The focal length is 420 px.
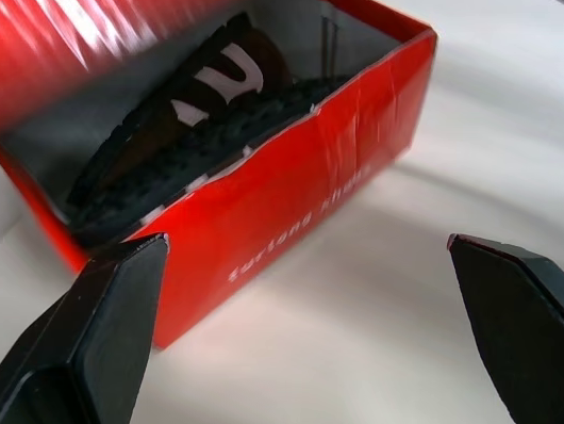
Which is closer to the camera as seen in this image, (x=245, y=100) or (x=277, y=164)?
(x=277, y=164)

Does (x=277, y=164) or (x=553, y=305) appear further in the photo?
(x=277, y=164)

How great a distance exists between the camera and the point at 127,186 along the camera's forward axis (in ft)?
0.66

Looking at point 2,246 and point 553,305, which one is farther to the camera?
point 2,246

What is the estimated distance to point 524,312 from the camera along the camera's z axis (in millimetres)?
74

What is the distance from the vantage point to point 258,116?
0.22 m

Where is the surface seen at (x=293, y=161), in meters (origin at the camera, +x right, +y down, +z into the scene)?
(0.005, -0.021, 0.178)

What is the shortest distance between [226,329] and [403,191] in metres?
0.13

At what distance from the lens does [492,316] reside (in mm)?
84

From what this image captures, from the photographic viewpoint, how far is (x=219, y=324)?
20.0 cm

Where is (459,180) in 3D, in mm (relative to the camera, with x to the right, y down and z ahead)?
(105, -19, 251)

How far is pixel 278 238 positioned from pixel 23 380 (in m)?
0.16

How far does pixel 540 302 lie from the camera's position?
0.230 ft

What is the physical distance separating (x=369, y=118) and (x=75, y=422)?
180 millimetres

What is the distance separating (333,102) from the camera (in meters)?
0.18

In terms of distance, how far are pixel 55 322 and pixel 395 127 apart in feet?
0.67

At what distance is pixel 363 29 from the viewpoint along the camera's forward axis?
0.23 m
